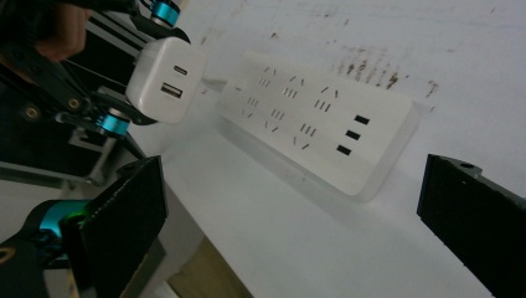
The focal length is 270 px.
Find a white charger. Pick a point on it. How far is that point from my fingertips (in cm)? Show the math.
Where the fingertips would meet: at (283, 164), depth: about 11.2 cm
White charger: at (169, 71), depth: about 14.8 cm
Forward = object depth - fingertip depth = 14.8 - 11.2 = 3.6 cm
Right of the fingertips: about -6.0 cm
Down from the fingertips: about -4.9 cm
Total distance = sqrt(forward^2 + right^2 + down^2) = sqrt(3.6^2 + (-6.0)^2 + (-4.9)^2) = 8.5 cm
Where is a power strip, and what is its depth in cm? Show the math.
Location: (336, 123)
Opposite edges: (289, 157), (339, 77)
Size in pixels = sqrt((339 - 289)^2 + (157 - 77)^2) = 94 px
True size: about 8.4 cm
Depth = focal length * true size / size in pixels = 270 * 8.4 / 94 = 24.1 cm
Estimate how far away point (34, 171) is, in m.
2.025
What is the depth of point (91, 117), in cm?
16.6
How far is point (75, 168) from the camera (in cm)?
216.5
